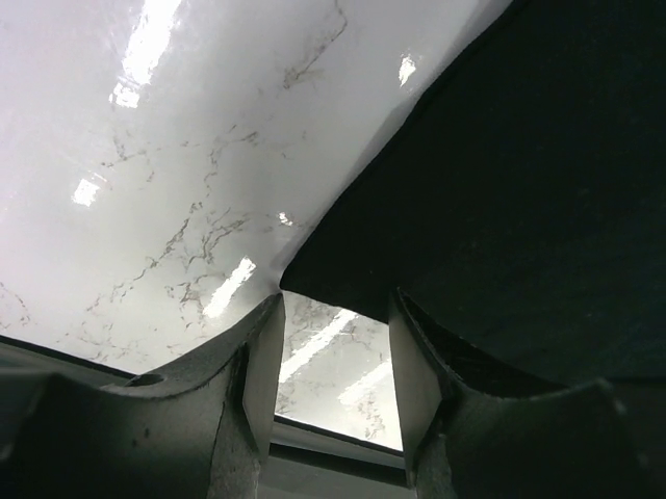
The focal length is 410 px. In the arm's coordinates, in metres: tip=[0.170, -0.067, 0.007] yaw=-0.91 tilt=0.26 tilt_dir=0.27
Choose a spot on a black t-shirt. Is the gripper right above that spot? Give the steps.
Black t-shirt: at (520, 186)
Going straight down, the gripper lands at: (334, 301)
Error right in the image ≈ 0.059 m
Error up in the image ≈ 0.044 m
Image right, in the arm's axes = (cos(yaw), sin(yaw)) = (cos(-0.91), sin(-0.91)) = (0.614, -0.790)
Image up, in the arm's axes = (-sin(yaw), cos(yaw)) = (0.790, 0.614)
Move = error right * image right + error up * image up = 0.059 * (0.614, -0.790) + 0.044 * (0.790, 0.614) = (0.071, -0.020) m
Goal = tip + move = (0.170, -0.067) + (0.071, -0.020) = (0.241, -0.087) m
Distance to move = sqrt(0.071^2 + (-0.020)^2) = 0.074 m
Lined up (within 0.02 m)? 0.074 >= 0.02, so no
